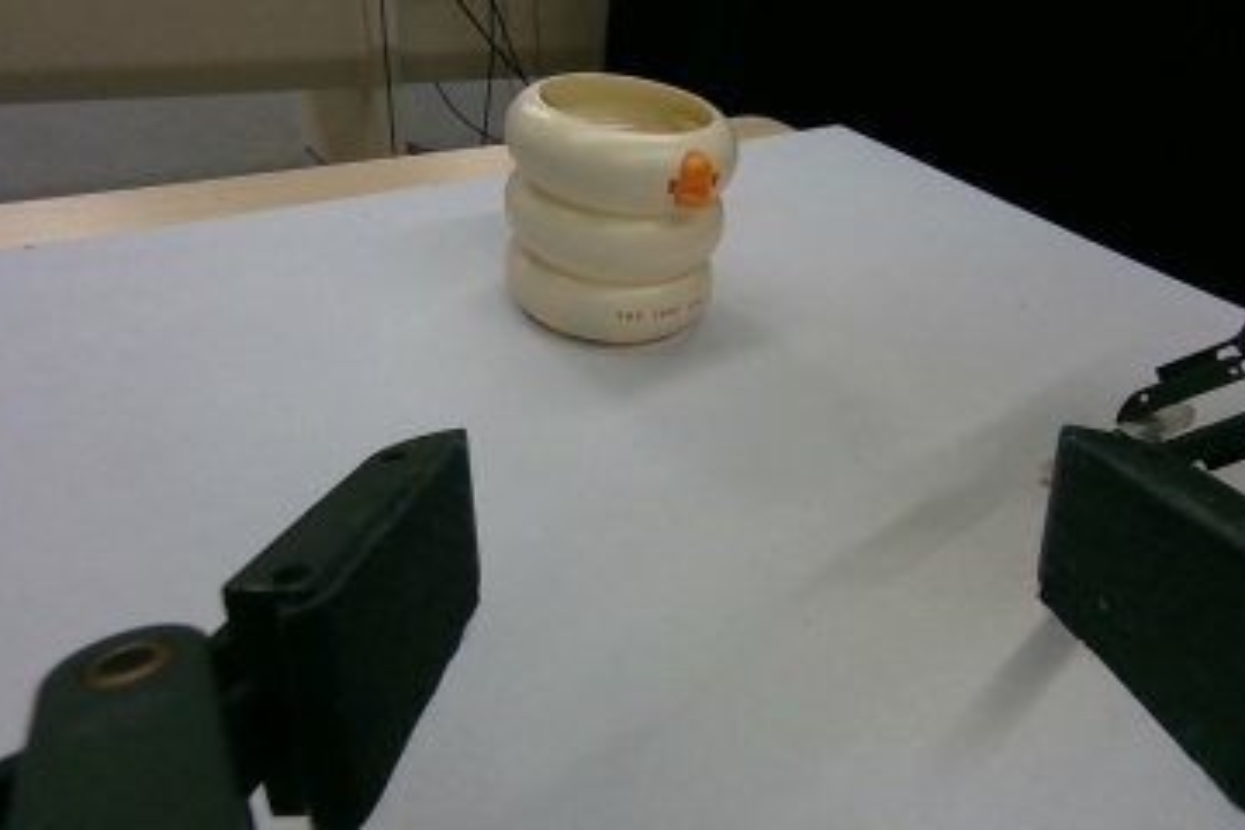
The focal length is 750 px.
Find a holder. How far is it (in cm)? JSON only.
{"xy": [617, 209], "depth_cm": 31.0}
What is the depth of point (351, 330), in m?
0.332
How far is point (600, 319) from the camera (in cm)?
33.9
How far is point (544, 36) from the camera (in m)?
1.719
